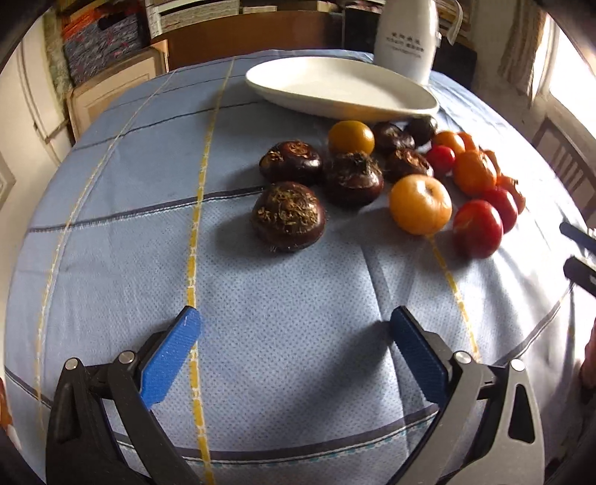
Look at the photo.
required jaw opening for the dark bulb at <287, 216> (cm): 3.9
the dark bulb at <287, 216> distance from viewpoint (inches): 4.7
